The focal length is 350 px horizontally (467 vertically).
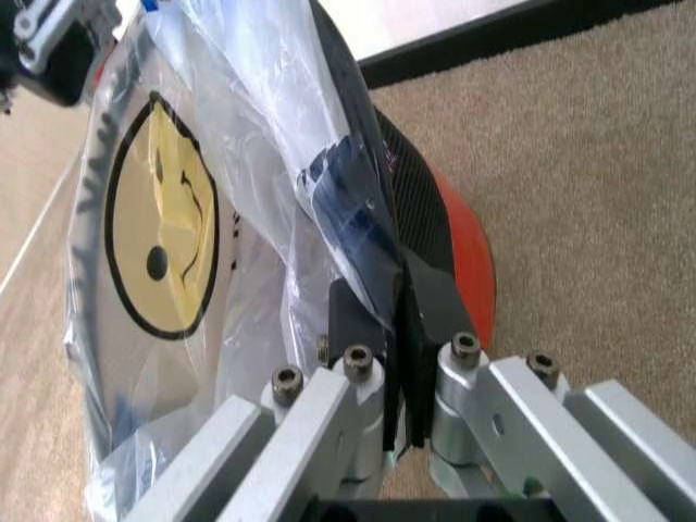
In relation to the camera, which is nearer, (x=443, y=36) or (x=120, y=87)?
(x=120, y=87)

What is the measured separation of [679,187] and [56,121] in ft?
6.418

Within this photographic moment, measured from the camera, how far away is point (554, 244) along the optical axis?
385 millimetres

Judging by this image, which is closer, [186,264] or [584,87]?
[186,264]

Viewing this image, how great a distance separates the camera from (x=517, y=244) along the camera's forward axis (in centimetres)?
40.7

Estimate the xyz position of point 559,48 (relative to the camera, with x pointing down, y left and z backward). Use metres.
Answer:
(-0.204, -0.275, -0.447)

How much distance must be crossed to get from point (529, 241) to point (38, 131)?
6.085 ft

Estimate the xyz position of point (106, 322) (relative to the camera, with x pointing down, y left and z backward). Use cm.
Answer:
(2.6, 13.6, -20.0)

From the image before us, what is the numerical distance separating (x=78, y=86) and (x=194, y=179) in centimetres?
7.7

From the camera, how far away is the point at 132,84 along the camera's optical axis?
197mm

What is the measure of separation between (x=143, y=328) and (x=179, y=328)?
2.0cm

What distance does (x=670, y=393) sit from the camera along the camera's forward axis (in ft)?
0.967

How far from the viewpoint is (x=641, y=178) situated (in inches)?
14.05

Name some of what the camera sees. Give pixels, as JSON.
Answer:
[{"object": "trash bin", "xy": [440, 245]}]

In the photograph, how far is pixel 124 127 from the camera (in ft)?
0.660

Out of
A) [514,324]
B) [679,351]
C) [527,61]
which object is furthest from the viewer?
[527,61]

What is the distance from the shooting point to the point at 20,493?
911mm

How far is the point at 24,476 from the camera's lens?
925 millimetres
